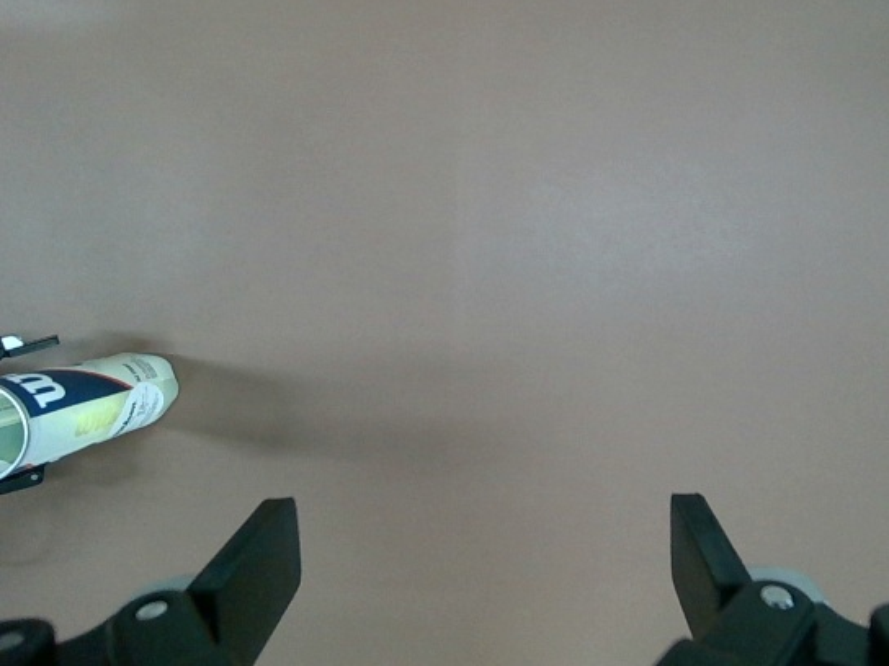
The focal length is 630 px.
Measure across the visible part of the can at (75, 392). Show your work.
True size ≈ 7.1 cm
Opposite edges: (66, 365), (93, 442)
Size in the image = √((93 - 66)² + (442 - 365)²) = 82 px
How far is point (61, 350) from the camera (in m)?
0.65
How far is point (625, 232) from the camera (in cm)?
64.9
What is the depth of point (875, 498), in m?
0.65
